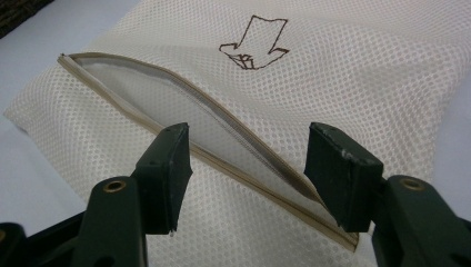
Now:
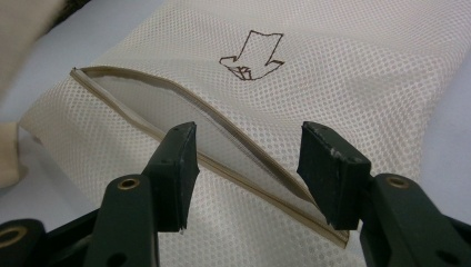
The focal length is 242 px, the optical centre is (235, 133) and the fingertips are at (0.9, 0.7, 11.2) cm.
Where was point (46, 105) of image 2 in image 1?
[32, 94]
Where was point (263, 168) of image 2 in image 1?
[267, 164]
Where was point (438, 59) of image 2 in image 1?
[456, 48]
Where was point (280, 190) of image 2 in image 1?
[284, 188]
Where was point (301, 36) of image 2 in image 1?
[307, 22]
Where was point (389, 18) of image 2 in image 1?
[401, 3]
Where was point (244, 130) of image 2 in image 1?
[248, 125]
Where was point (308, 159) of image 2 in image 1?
[316, 160]
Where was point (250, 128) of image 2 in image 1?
[253, 122]
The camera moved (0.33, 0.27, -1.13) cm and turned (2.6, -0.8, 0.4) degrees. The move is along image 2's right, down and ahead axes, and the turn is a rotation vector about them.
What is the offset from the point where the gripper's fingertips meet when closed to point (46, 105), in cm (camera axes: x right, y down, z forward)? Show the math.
Match in image 1: (32, 94)
Lens distortion: small
With the camera's turn undone = (32, 94) rotated by (-2.6, 0.8, -0.4) degrees = (39, 107)
Parallax in x = 39 − 46 = -7 px, too small to triangulate
Estimated depth ≈ 19.8 cm
Right of the camera = (x − centre x) × depth / focal length = (46 − 235) × 19.8 / 242 = -15.5 cm
Down from the camera = (y − centre y) × depth / focal length = (105 − 133) × 19.8 / 242 = -2.3 cm
From the fingertips = (right, down, depth) − fingertips = (-15.5, -2.3, 19.8) − (0.9, 0.7, 11.2) = (-16.4, -3.0, 8.6) cm
Would the fingertips close on that exact spot? no
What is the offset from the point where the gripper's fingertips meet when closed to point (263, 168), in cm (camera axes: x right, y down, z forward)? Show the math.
Match in image 1: (267, 164)
Lens distortion: small
With the camera's turn undone = (267, 164) rotated by (-2.6, 0.8, -0.4) degrees = (271, 175)
Parallax in x = 271 − 263 = 8 px, too small to triangulate
Estimated depth ≈ 14.7 cm
Right of the camera = (x − centre x) × depth / focal length = (263 − 235) × 14.7 / 242 = 1.7 cm
Down from the camera = (y − centre y) × depth / focal length = (168 − 133) × 14.7 / 242 = 2.1 cm
From the fingertips = (right, down, depth) − fingertips = (1.7, 2.1, 14.7) − (0.9, 0.7, 11.2) = (0.8, 1.4, 3.5) cm
Would the fingertips close on that exact spot? no
